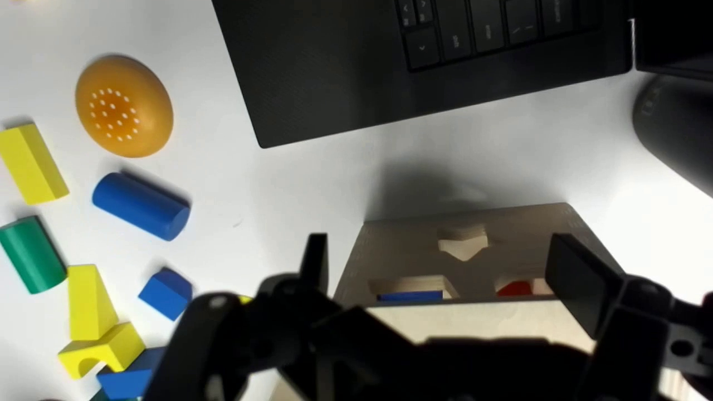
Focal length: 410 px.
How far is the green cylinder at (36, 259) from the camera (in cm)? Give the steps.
True size ≈ 6.2 cm
Edge pixels: (14, 221), (52, 287)
Apparent size = √((52 − 14)² + (287 − 221)²) = 76 px
Depth = focal length × true size / apparent size = 410 × 6.2 / 76 = 33.4 cm
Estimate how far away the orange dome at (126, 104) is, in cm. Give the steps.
True size ≈ 6.5 cm
Edge pixels: (92, 139), (155, 76)
Apparent size = √((155 − 92)² + (139 − 76)²) = 89 px
Depth = focal length × true size / apparent size = 410 × 6.5 / 89 = 29.9 cm
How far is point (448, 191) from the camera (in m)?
0.278
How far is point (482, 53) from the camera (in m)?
0.231
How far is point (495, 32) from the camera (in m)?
0.223
